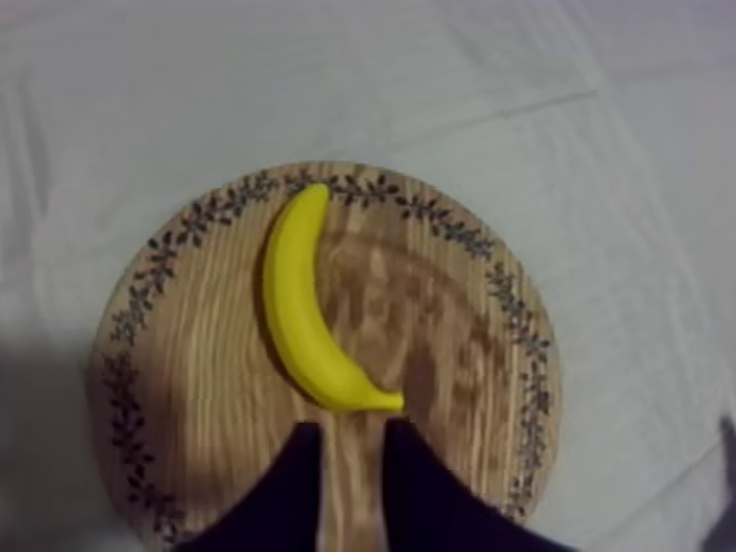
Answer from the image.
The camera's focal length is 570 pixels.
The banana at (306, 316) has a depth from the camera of 35 cm.
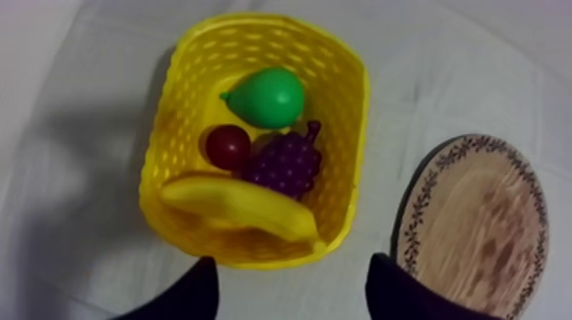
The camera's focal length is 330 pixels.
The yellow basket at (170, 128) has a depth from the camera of 29 cm.
